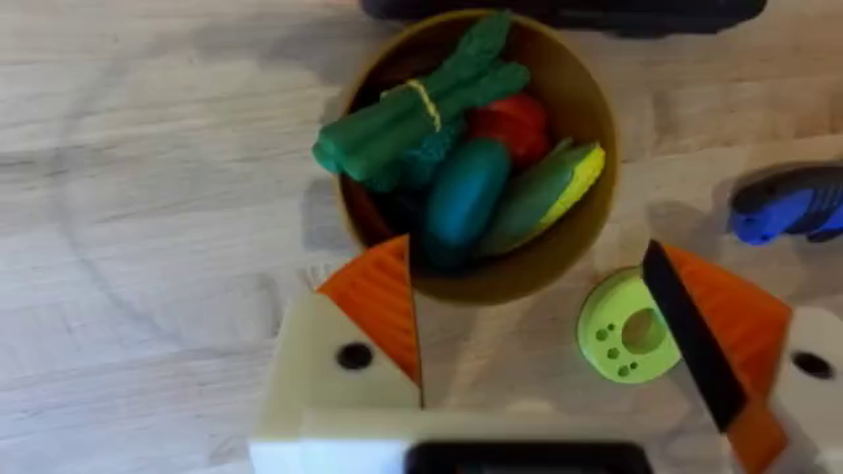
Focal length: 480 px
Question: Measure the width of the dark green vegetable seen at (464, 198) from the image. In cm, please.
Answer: roughly 3.5 cm

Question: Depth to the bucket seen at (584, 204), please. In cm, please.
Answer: roughly 25.1 cm

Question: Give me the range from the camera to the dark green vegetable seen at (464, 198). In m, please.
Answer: roughly 0.232 m

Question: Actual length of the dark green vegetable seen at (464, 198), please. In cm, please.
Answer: roughly 7.3 cm

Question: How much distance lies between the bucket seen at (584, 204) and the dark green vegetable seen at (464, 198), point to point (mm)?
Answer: roughly 67 mm

